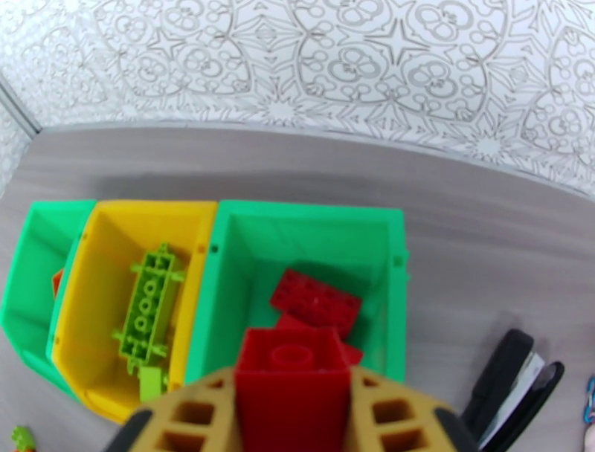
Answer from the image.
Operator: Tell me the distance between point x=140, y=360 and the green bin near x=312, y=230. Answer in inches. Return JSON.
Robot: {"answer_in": 7}
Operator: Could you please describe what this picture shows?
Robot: A gripper holds a red toy block above green and yellow bins containing toy pieces, on a grey surface with a black stapler-like object to the right and a white patterned backdrop behind.
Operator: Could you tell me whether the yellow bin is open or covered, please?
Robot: The yellow bin is open at the top.
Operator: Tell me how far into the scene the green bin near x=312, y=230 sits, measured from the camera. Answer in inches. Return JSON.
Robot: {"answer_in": 8}
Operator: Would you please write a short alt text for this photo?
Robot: A gripper holding a red toy block over colourful sorting bins.
